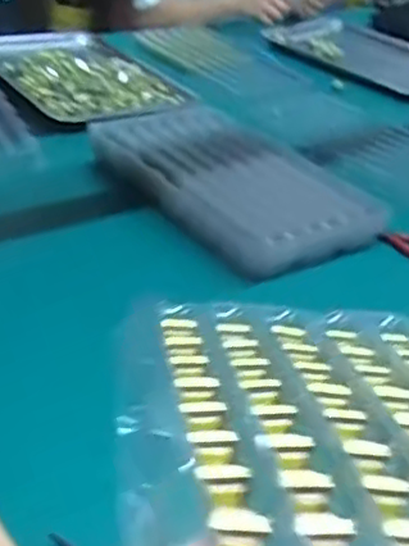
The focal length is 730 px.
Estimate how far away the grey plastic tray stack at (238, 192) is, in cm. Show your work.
Endpoints: (99, 121), (335, 257)
Real size ≈ 35.6 cm
Size in pixels = sqrt((335 - 99)^2 + (257 - 121)^2) = 272 px
Depth = focal length * real size / size in pixels = 730 * 35.6 / 272 = 95.5 cm
